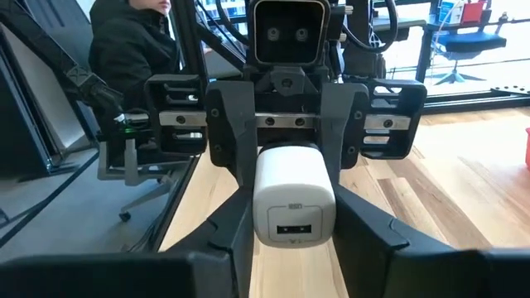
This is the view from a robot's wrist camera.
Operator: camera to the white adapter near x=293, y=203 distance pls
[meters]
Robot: Maybe 0.09 meters.
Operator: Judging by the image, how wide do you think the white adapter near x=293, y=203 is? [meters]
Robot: Close to 0.03 meters.
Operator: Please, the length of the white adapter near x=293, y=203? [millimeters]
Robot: 38 millimeters end to end.
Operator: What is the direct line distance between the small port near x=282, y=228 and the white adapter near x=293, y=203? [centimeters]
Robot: roughly 1 centimeter
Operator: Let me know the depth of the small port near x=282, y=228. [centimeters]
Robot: Depth: 9 centimeters.
